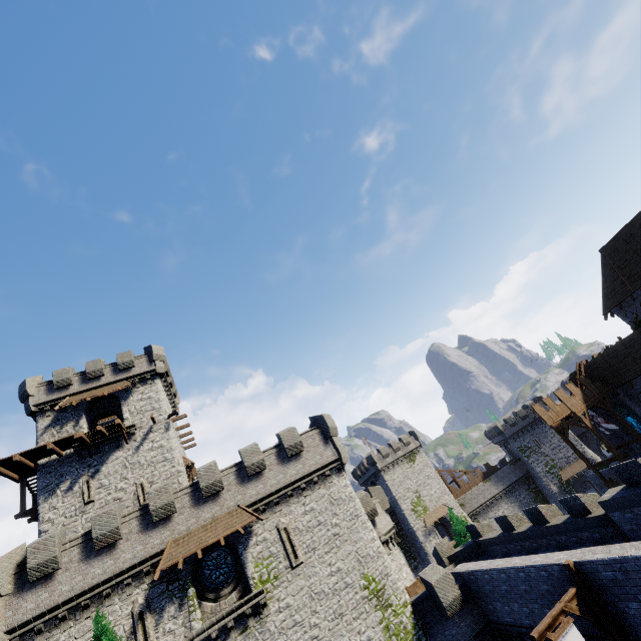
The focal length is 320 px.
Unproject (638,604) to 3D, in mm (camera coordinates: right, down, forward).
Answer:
(11247, 10043, 11336)

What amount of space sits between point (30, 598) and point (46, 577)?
92 centimetres

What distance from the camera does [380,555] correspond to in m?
21.0

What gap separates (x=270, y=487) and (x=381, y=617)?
9.81m

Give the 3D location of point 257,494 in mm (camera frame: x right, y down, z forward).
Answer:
(-4221, 11716, 21609)

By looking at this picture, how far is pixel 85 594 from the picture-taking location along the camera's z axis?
17250 millimetres

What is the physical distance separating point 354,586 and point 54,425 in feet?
88.3

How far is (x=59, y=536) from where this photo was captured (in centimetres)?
1836

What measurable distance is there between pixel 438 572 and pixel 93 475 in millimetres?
26173

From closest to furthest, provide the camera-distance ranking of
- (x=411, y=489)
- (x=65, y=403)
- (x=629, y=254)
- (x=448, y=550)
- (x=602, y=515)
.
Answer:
(x=602, y=515) < (x=448, y=550) < (x=65, y=403) < (x=629, y=254) < (x=411, y=489)

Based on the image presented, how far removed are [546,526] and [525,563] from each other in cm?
408

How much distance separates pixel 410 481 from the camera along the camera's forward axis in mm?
55875

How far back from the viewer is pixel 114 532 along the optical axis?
1867cm

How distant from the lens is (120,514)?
19719mm

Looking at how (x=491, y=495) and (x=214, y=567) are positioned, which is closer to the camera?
(x=214, y=567)

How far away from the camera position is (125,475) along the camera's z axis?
25.9 m

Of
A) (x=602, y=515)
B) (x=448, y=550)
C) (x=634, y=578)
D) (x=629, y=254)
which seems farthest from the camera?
(x=629, y=254)

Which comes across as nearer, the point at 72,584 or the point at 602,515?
the point at 602,515

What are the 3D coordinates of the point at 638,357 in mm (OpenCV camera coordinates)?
(29673, 3411, 29906)

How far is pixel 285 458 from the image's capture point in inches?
922

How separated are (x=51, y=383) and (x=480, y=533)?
37917 millimetres

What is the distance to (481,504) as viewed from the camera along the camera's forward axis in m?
56.6

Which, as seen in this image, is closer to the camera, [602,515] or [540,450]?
[602,515]
